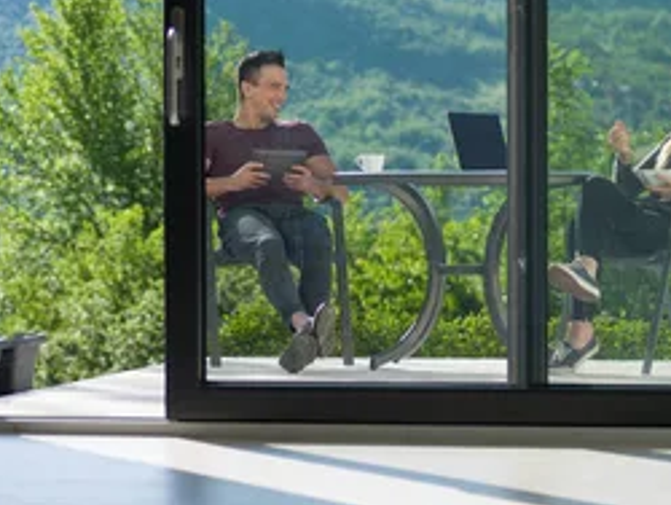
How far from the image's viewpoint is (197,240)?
18.2 ft

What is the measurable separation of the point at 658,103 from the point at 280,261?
1192mm

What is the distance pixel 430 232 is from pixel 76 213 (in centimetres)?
425

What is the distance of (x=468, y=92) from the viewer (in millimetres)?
5576

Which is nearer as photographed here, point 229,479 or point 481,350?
point 229,479

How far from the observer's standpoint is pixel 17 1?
36.6 ft

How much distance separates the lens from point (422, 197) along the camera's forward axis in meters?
5.61

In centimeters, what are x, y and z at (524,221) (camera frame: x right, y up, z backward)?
(55, 9, -555)

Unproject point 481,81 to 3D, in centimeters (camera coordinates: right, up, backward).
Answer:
(43, 50, -557)

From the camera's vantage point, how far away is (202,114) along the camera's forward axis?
18.4ft

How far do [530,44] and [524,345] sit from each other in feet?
2.85

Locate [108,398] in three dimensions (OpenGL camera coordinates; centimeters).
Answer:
(-76, -49, -638)

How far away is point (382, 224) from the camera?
5629 mm

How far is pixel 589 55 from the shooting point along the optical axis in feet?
18.1

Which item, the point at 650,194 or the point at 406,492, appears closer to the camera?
the point at 406,492

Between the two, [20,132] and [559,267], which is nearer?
[559,267]

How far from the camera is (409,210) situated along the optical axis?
562cm

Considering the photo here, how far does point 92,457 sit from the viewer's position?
5127 mm

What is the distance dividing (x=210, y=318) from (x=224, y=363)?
140 millimetres

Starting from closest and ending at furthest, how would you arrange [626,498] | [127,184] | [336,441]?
1. [626,498]
2. [336,441]
3. [127,184]

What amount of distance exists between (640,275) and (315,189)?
97 centimetres

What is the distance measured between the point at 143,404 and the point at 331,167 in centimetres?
111

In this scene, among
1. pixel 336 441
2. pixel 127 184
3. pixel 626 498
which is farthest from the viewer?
pixel 127 184
